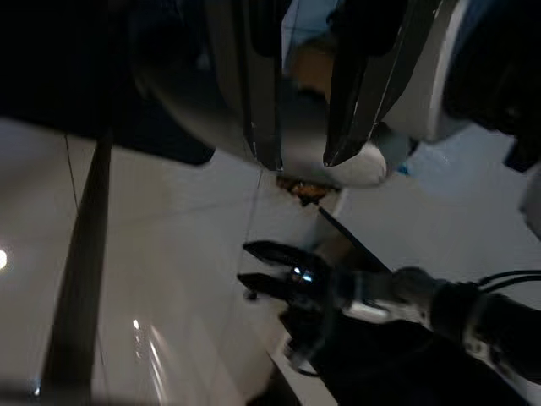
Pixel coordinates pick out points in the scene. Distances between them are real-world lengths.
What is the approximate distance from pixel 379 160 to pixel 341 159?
0.231 meters

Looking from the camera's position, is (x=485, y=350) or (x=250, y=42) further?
(x=485, y=350)

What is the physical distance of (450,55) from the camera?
203 mm

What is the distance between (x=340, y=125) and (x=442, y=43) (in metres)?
0.161

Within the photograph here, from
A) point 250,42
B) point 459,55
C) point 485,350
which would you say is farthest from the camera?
point 485,350

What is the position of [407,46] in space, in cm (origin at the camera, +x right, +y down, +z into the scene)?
(2.7, -3.2, 6.5)

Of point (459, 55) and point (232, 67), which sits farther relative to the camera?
point (459, 55)

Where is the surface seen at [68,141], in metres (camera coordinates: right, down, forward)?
(-0.488, -0.163, 0.809)

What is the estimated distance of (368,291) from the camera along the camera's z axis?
0.404m

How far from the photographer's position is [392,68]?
0.069 m

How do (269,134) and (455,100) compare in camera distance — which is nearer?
(269,134)

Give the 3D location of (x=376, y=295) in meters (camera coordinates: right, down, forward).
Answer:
(0.127, 0.103, 0.399)

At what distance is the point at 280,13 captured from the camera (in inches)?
2.58

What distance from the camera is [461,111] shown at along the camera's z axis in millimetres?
231

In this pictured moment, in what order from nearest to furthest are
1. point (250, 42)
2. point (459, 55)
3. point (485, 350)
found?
point (250, 42) → point (459, 55) → point (485, 350)

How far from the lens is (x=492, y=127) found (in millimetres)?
223

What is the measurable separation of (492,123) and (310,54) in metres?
0.795

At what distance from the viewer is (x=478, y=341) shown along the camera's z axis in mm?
307

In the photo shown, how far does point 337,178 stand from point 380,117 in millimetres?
273

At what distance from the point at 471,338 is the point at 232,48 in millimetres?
349

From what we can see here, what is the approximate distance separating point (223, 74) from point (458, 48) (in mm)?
191

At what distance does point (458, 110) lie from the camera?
0.758ft

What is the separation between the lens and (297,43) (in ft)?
3.115
